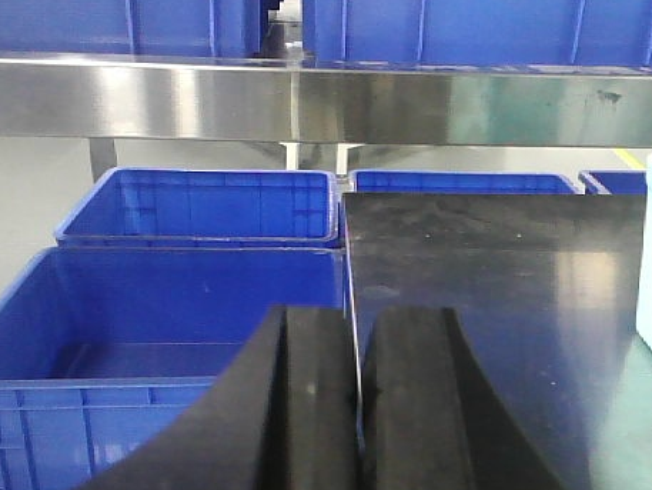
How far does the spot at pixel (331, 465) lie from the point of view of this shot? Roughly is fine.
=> Approximately 9 centimeters
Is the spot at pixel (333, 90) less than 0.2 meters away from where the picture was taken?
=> No
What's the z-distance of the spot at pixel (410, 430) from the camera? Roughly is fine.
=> Approximately 9 centimeters
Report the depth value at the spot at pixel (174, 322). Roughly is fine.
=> Approximately 111 centimeters
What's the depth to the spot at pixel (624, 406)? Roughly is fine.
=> Approximately 36 centimeters
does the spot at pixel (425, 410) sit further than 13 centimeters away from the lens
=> No
